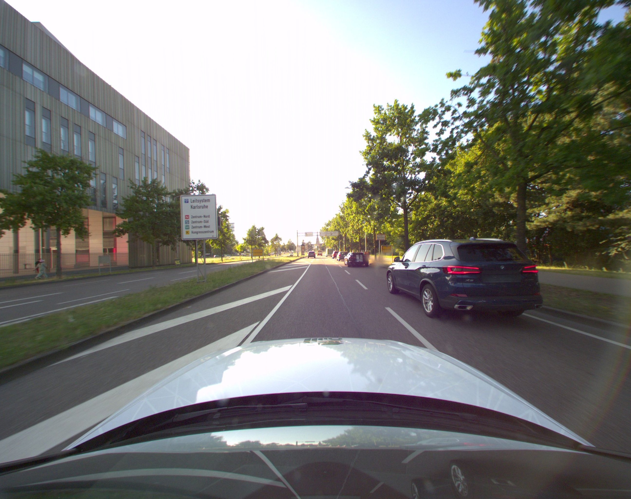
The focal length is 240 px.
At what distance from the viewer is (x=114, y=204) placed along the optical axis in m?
30.6

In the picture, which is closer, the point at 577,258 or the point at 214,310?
the point at 214,310

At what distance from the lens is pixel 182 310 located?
246 inches

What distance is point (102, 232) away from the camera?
32.4 m

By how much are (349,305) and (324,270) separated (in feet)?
38.9

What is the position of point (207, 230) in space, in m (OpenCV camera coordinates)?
(-5.13, -0.78, 10.73)

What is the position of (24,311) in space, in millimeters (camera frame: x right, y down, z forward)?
(-8762, 1862, 6994)

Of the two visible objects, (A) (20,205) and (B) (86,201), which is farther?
(B) (86,201)

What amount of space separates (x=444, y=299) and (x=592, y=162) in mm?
6023

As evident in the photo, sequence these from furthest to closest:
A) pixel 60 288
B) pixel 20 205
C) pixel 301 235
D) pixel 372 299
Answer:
1. pixel 301 235
2. pixel 20 205
3. pixel 60 288
4. pixel 372 299

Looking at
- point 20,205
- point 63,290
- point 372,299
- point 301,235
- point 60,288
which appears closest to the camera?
point 372,299

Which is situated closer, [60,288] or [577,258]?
[60,288]

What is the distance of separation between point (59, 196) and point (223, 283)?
59.6 feet

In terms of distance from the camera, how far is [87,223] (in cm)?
1916

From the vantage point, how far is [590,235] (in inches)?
597

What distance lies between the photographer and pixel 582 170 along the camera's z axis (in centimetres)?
643

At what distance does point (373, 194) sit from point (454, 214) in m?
12.7

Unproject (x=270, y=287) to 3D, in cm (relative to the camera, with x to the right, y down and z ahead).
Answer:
(-213, 166, 1014)

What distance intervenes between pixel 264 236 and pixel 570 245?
7017 cm

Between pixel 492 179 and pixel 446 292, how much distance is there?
6076 mm

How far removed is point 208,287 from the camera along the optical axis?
8814mm

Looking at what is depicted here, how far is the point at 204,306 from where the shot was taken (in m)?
6.72

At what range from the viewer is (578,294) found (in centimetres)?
685
